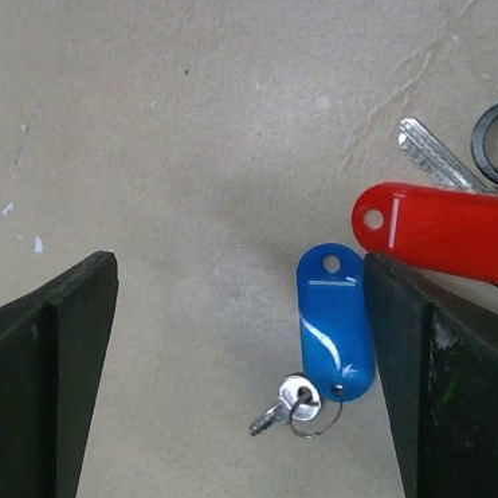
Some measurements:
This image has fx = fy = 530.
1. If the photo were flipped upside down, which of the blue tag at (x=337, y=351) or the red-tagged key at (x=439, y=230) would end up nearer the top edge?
the blue tag
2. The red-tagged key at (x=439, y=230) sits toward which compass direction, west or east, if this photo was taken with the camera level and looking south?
west
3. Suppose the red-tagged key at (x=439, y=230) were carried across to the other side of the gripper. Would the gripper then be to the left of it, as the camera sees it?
no
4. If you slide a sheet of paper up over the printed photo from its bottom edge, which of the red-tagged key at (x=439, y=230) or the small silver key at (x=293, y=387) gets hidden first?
the small silver key
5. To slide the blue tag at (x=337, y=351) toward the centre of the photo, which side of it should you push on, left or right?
right
